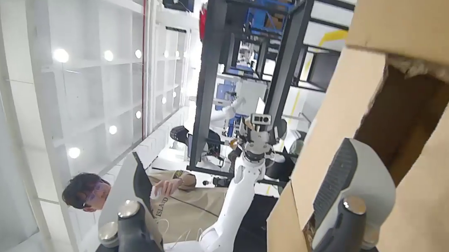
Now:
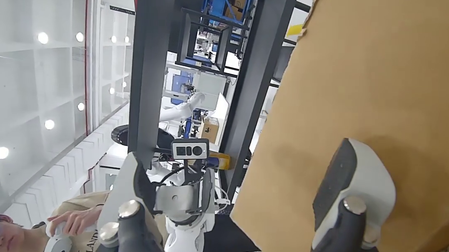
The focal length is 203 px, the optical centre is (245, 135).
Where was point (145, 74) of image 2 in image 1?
[206, 78]
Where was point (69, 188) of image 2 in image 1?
hidden
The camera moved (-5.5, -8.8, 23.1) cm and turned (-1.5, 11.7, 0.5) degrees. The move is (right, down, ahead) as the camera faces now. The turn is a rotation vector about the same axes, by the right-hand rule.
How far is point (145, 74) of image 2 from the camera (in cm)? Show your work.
Match in image 1: (206, 78)
Lens distortion: small
With the camera's turn undone = (206, 78) rotated by (1.5, -11.7, -0.5) degrees = (160, 69)
Disparity in x = 160 - 145 = 15 px
Pixels from centre = 160 - 245 = -85 px
Depth = (focal length · move right - pixels from centre · move ahead) / disparity = (203 · (-5.5) - (-85) · 23.1) / 15 = (-1116.5 - (-1963.5)) / 15 = 847 / 15 = 56.5 cm
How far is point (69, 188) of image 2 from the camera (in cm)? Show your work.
Match in image 1: hidden, so can't triangulate
Depth ≈ 405.7 cm
